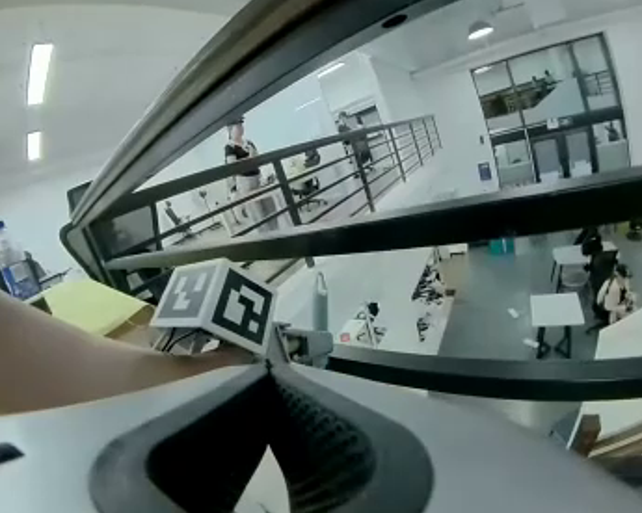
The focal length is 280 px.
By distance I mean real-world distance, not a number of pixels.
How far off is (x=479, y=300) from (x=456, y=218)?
6.081 meters

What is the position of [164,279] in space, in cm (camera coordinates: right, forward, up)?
(-82.2, 135.0, -13.7)

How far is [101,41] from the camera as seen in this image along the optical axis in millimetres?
2486

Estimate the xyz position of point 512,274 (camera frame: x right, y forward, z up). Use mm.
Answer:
(4060, 5597, -426)

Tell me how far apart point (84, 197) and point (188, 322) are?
0.842m

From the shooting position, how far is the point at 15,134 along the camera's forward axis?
9.827ft

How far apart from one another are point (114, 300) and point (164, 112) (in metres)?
0.360

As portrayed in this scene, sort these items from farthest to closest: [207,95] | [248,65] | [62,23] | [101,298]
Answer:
[62,23] → [101,298] → [207,95] → [248,65]

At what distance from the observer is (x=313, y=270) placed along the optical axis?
212.9cm

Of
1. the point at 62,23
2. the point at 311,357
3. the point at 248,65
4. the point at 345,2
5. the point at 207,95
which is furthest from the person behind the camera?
the point at 62,23

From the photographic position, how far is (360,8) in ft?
0.530

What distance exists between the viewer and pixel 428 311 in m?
4.390

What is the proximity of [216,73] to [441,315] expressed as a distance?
17.701 ft

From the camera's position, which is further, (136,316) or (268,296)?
(136,316)

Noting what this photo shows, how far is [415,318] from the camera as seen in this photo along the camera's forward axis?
3.833m

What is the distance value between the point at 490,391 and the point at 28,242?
685.0 centimetres

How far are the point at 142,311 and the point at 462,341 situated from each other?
210.25 inches

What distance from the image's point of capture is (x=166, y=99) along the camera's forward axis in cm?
29.1

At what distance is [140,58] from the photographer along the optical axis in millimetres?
3302

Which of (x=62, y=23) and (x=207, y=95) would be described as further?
(x=62, y=23)

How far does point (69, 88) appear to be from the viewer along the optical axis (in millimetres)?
2940

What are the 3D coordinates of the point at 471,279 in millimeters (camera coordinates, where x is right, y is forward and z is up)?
(3329, 6061, -543)
